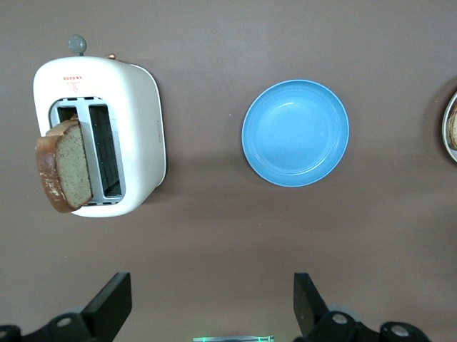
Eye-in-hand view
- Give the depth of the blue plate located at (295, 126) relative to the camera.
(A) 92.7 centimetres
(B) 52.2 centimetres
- B
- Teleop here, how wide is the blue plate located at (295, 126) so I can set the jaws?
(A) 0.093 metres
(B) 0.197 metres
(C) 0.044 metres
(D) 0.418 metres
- B
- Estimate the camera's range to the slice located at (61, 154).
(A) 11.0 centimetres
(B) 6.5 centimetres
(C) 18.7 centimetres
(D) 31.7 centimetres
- D
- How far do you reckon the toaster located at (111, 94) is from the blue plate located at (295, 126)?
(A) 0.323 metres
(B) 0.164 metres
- A
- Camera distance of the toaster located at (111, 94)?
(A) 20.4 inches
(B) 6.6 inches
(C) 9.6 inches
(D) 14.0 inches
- D
